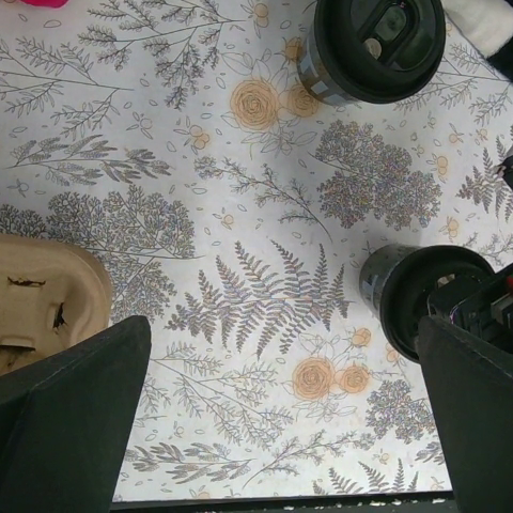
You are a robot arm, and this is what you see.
Operator: How far left/right must the TCP travel to sit in line with the black round plastic sip lid near x=402, y=24? A rough figure will do.
Robot: Something like 0.07 m right.
Operator: How much distance separates the camera from the black round plastic sip lid near x=402, y=24? A rough figure will do.
Robot: It's 0.28 m away.
